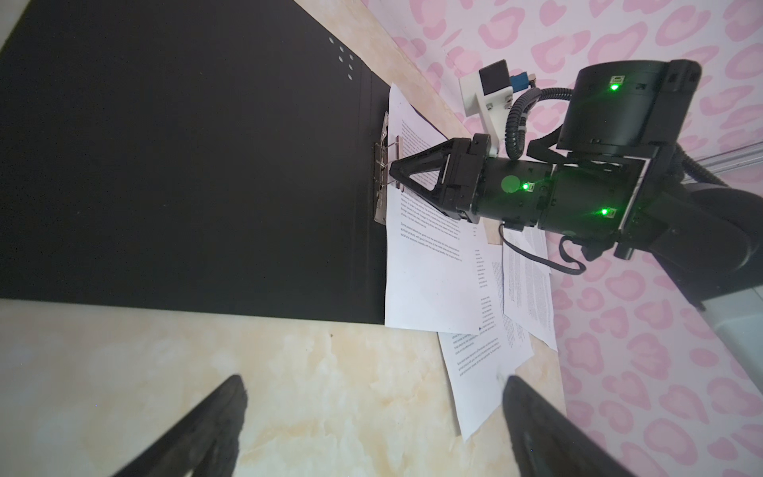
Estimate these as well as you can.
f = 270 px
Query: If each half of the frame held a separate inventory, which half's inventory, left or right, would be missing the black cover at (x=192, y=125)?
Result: right
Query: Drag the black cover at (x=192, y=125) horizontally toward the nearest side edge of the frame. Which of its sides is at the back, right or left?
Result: right
